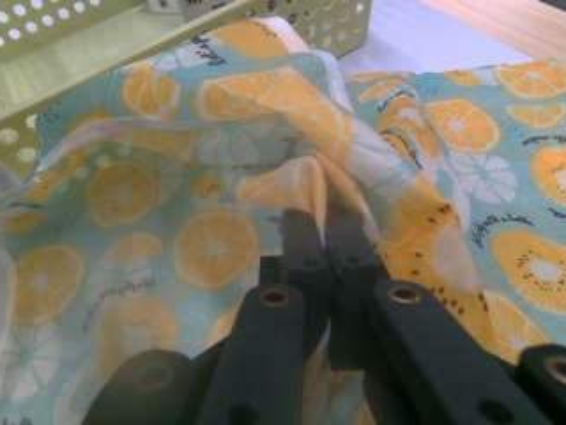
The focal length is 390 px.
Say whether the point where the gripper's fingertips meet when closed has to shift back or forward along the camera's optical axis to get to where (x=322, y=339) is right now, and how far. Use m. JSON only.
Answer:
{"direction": "back", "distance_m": 0.035}

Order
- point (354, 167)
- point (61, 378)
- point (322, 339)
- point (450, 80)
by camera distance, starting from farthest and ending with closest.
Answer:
point (450, 80) → point (61, 378) → point (354, 167) → point (322, 339)

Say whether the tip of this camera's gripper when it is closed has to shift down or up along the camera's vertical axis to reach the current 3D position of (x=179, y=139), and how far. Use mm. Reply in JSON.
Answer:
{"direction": "up", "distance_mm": 39}

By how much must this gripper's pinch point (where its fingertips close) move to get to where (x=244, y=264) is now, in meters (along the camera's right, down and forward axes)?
(-0.027, 0.020, 0.079)

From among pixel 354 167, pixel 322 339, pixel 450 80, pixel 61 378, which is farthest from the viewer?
pixel 450 80

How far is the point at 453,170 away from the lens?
0.22m

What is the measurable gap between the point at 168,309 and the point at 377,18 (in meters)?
0.29

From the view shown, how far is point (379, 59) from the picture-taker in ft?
0.99

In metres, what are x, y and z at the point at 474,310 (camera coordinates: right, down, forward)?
(0.057, 0.029, 0.113)

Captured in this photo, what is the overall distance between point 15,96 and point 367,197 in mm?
338

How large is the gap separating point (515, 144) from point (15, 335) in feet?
0.98

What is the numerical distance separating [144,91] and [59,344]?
0.14m

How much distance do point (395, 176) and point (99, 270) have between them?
6.74 inches

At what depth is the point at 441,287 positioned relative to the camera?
11.6cm

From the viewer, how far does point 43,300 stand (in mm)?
206

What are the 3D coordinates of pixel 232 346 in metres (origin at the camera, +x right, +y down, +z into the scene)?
(-0.008, 0.021, 0.059)

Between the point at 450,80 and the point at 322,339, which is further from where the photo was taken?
the point at 450,80

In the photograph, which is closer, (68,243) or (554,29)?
(68,243)

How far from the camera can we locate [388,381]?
6.8 cm

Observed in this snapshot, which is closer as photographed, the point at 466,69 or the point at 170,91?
the point at 170,91

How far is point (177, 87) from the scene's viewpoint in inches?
6.12

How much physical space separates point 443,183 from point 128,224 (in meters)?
0.17

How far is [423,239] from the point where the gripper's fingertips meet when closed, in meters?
0.04

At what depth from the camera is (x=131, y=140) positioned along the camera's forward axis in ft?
0.59

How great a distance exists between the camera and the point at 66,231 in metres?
0.22

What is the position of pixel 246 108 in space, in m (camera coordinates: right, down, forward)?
(-0.013, -0.038, 0.141)

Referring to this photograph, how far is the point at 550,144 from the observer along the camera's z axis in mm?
226
